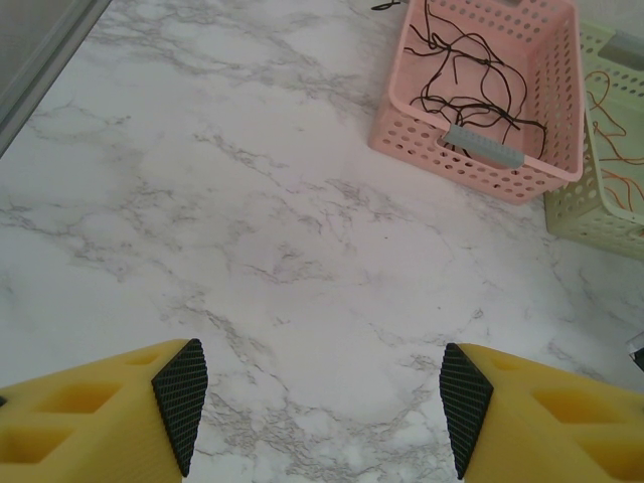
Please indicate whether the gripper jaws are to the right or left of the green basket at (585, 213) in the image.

Left

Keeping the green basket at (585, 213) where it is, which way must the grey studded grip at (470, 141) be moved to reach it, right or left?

Right

